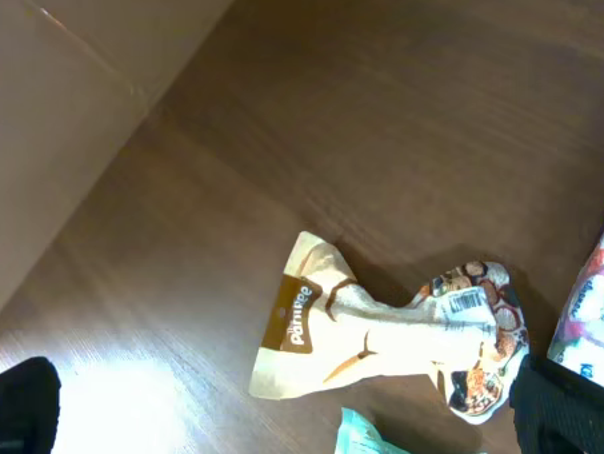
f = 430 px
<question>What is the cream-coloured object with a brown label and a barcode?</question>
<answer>It is a crumpled plastic packet with food pictured on it.</answer>
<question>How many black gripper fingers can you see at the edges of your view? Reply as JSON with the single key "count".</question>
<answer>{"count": 2}</answer>
<question>Give me the depth of the spot at (547, 212). In mm, please.</question>
<answer>369 millimetres</answer>
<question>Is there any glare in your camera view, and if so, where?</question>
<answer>Yes, there is a bright patch of glare on the surface at the lower left.</answer>
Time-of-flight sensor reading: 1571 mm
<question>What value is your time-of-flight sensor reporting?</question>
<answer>1571 mm</answer>
